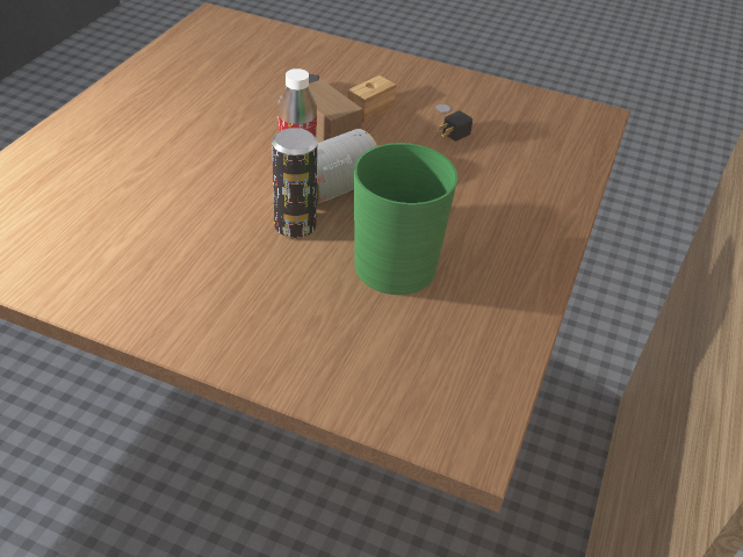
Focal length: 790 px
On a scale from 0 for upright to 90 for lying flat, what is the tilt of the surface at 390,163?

3 deg

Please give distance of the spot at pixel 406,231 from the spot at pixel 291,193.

6.5in

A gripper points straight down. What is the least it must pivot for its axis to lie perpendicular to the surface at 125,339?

0 deg

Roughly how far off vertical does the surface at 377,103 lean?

0 deg

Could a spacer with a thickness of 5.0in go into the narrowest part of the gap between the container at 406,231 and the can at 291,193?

no

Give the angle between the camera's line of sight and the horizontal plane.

44 deg

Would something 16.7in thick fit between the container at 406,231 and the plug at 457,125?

no

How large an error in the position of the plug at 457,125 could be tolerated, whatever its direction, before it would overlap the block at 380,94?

3.8in

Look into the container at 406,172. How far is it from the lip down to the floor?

5.4in

